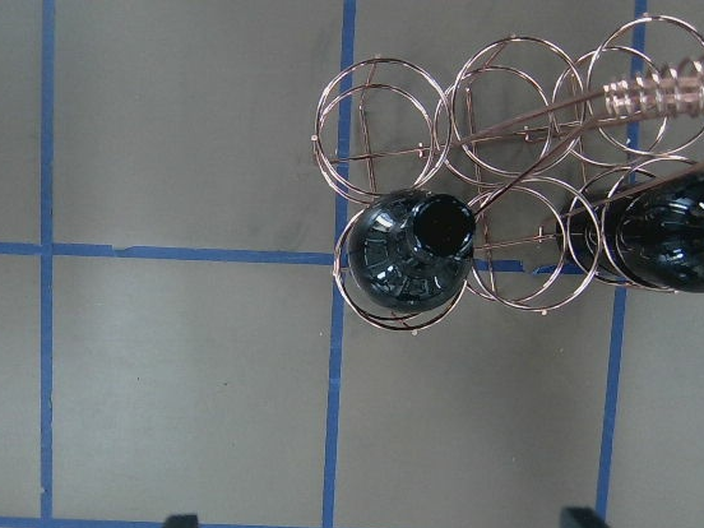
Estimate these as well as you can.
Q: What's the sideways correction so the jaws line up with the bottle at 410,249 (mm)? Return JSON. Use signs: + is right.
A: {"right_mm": 20}
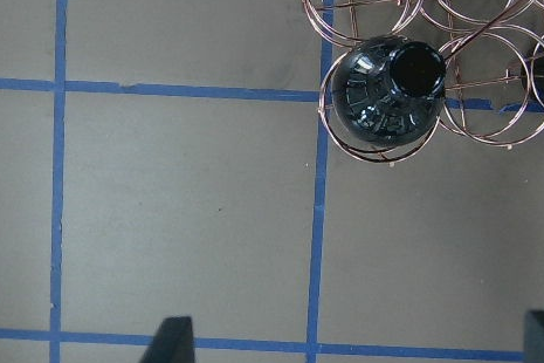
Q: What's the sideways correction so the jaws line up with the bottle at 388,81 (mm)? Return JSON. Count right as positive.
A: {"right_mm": 22}
